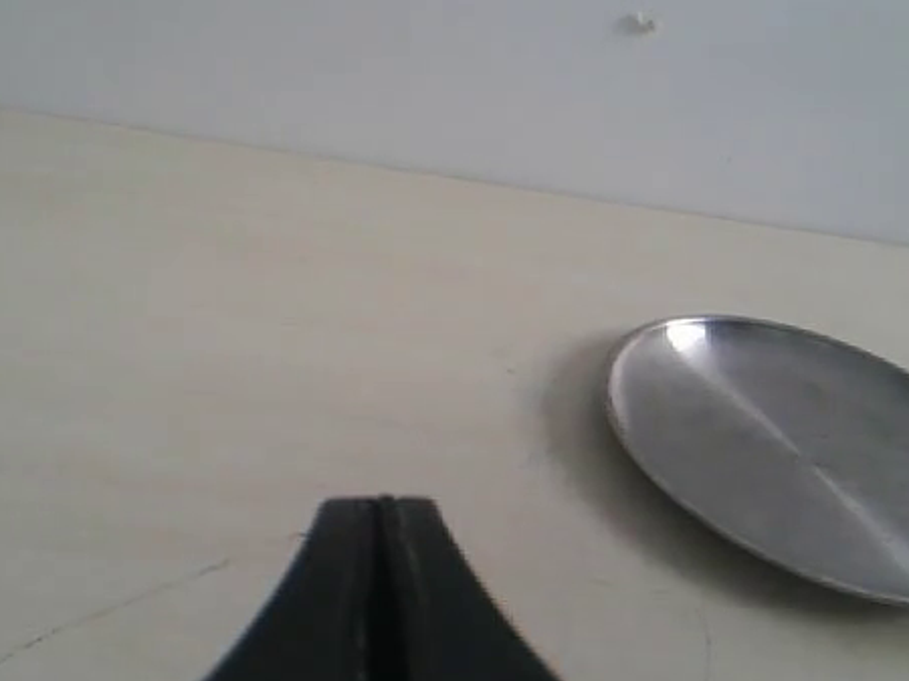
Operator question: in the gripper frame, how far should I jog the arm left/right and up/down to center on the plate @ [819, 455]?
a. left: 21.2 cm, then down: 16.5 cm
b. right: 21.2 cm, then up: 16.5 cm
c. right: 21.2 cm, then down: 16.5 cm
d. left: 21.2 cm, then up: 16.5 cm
c.

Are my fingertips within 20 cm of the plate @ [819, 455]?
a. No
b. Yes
a.

